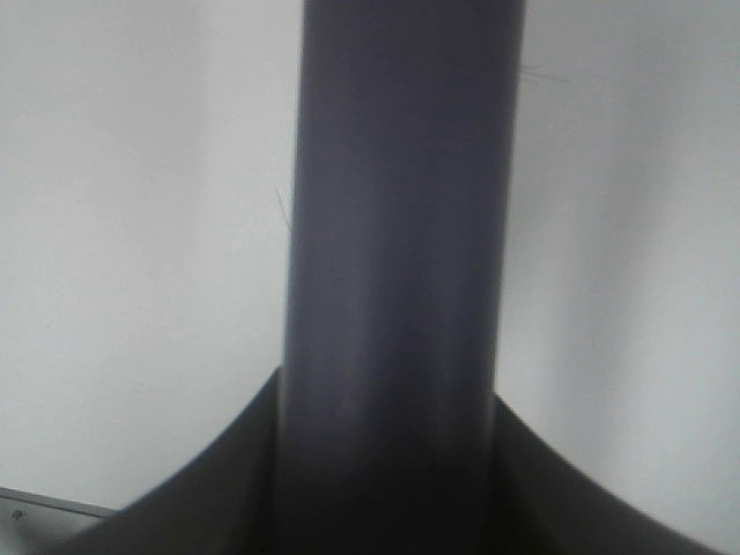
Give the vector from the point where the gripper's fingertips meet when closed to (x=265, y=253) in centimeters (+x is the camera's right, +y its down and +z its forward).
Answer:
(-5.3, -3.3, 17.2)

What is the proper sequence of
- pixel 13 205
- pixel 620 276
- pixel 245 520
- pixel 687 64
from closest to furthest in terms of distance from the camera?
pixel 245 520 → pixel 687 64 → pixel 620 276 → pixel 13 205

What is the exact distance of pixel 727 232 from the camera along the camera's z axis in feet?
0.84

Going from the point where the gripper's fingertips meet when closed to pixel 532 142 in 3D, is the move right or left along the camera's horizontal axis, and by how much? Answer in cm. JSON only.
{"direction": "right", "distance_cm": 7.2}

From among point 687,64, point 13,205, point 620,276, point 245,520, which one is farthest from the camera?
point 13,205

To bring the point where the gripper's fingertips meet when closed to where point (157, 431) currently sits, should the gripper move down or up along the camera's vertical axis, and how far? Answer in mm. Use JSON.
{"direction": "down", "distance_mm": 69}

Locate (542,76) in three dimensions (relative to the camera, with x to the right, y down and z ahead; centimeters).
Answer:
(7.4, -7.8, 25.1)

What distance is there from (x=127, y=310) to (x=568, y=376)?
0.23m

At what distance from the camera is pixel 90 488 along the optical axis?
35.4 centimetres

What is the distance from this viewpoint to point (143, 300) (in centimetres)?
31.0

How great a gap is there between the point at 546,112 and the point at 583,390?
13.5 cm

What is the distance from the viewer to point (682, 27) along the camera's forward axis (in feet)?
0.78

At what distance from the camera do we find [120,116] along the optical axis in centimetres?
28.4

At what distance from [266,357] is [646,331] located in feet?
0.62

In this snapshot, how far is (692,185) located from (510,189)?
0.08 metres

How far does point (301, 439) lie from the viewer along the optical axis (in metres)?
0.08

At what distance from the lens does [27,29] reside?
0.28 meters

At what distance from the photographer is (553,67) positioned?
0.25 meters

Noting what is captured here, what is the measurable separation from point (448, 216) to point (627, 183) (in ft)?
0.69

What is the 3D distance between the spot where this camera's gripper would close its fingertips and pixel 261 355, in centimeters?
19.8

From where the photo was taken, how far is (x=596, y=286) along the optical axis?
271 millimetres

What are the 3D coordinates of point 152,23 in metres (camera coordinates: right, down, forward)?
(-0.101, -0.108, 0.271)

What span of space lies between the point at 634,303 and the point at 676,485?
0.10m

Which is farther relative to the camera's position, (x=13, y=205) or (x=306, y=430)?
(x=13, y=205)

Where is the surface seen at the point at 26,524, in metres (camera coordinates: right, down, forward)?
(-0.346, 0.269, 0.586)

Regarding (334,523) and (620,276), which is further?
(620,276)

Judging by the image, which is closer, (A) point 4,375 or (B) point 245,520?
(B) point 245,520
